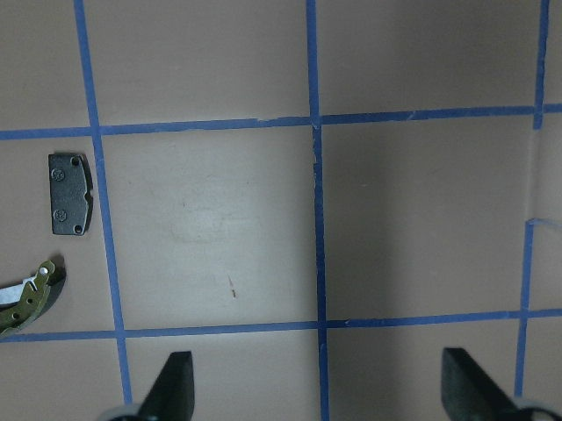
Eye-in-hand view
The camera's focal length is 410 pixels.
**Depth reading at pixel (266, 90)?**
Pixel (266, 90) lies at roughly 43.5cm from the camera.

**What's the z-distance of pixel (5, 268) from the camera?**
In this image, the depth of pixel (5, 268) is roughly 46.8cm.

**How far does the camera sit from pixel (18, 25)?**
The distance from the camera to pixel (18, 25) is 42.0cm.

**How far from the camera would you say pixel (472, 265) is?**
From where the picture was taken, pixel (472, 265) is about 47.2cm away.

